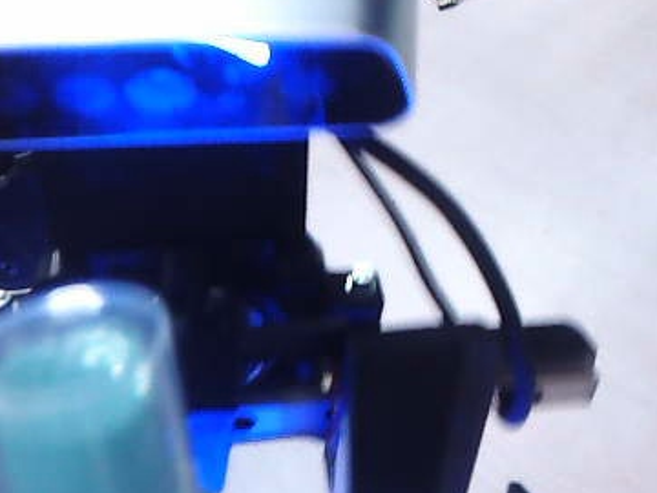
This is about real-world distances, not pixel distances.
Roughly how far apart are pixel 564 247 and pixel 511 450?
96mm

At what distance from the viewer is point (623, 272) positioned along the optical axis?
34.7 cm

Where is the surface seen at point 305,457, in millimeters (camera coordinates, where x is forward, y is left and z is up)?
(379, 10, -93)

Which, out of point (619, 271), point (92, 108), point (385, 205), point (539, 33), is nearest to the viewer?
point (92, 108)

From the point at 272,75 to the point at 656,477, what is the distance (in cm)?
24.0

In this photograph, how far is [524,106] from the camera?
44.3cm

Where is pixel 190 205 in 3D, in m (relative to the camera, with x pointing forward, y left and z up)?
(0.152, 0.025, 0.008)

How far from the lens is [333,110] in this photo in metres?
0.112

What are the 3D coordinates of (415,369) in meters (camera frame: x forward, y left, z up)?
(0.145, -0.015, -0.021)

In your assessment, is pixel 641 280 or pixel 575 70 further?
pixel 575 70

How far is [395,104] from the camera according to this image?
0.112m

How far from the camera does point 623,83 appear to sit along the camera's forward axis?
41.4 cm

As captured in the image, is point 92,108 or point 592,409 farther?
point 592,409

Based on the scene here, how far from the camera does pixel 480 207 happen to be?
0.416m

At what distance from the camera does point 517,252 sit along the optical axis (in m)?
0.384

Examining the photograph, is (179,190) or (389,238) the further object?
(389,238)

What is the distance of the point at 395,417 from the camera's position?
0.148m

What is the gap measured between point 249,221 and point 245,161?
1.4cm

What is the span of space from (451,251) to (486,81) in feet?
0.403

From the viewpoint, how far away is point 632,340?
1.070 feet

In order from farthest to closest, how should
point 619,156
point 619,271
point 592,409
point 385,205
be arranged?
1. point 385,205
2. point 619,156
3. point 619,271
4. point 592,409

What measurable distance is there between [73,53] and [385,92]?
0.040 meters
